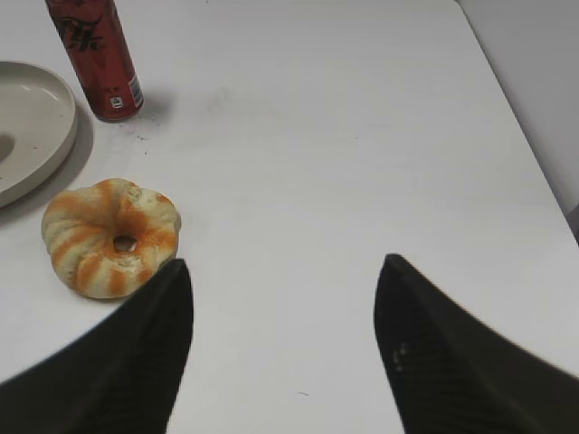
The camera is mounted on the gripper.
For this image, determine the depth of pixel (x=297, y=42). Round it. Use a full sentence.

The camera sees pixel (x=297, y=42) at a depth of 58cm.

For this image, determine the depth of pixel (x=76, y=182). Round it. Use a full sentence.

The camera sees pixel (x=76, y=182) at a depth of 45cm.

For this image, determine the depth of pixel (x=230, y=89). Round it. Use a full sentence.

The camera sees pixel (x=230, y=89) at a depth of 53cm.

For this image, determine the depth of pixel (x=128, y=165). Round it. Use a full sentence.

The camera sees pixel (x=128, y=165) at a depth of 46cm.

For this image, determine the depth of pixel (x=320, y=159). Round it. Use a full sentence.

The camera sees pixel (x=320, y=159) at a depth of 46cm.

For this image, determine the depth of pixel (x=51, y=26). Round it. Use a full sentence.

The camera sees pixel (x=51, y=26) at a depth of 62cm.

